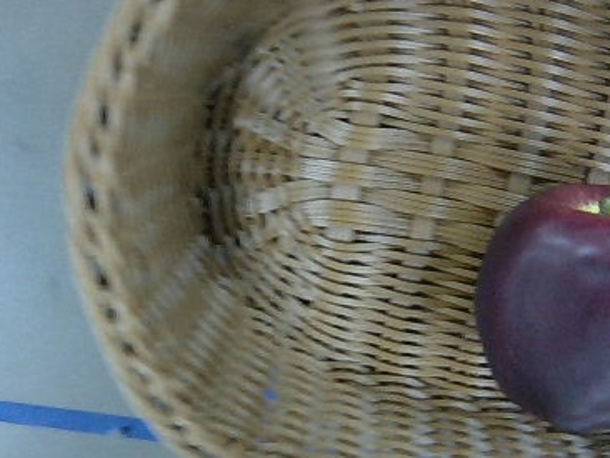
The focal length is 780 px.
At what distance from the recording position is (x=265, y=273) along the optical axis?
311mm

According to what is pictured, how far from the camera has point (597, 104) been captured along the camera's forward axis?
1.025 ft

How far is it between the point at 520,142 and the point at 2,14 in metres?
0.205

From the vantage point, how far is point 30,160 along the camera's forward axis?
0.303 meters

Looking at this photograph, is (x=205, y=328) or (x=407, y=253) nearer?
(x=205, y=328)

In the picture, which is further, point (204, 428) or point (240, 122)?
point (240, 122)

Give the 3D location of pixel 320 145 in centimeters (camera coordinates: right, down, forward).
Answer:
(0.6, -3.2, 30.3)

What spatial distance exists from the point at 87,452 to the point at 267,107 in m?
0.169

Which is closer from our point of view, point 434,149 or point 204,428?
point 204,428

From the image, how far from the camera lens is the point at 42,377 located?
0.323 meters

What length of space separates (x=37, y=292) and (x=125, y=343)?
3.14 inches

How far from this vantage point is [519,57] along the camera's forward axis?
0.998 ft

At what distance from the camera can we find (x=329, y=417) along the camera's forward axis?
0.304 meters

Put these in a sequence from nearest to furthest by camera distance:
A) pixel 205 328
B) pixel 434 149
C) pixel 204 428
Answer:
1. pixel 204 428
2. pixel 205 328
3. pixel 434 149

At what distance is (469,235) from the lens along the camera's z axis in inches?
12.48

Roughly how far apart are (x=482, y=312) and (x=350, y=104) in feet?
0.309

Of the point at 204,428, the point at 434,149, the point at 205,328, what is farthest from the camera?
the point at 434,149

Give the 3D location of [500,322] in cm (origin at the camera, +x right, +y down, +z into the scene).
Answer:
(7.2, 3.4, 28.5)

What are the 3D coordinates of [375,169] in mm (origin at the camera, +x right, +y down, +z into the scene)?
(28, -24, 307)

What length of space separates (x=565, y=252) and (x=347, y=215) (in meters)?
0.084

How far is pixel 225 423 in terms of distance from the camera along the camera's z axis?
0.895 feet

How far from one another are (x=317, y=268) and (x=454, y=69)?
9.4 cm

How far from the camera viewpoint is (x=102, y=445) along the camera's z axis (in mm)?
332
